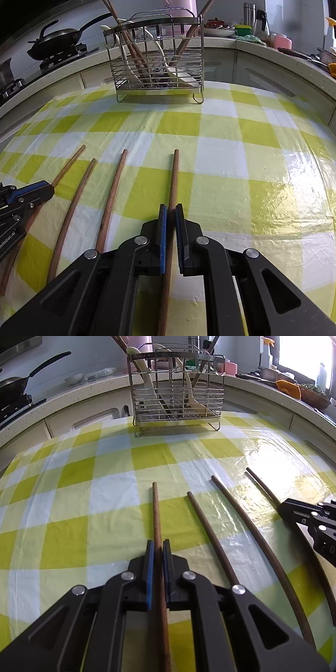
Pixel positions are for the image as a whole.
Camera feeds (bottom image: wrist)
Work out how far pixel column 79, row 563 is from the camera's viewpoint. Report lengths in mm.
121 mm

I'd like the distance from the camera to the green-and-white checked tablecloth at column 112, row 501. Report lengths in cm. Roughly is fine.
17 cm

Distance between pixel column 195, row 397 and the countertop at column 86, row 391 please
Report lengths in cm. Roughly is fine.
31 cm

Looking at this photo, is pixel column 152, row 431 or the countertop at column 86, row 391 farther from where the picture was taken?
the countertop at column 86, row 391

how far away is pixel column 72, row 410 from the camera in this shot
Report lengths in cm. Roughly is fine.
34 cm

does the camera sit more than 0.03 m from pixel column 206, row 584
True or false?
true

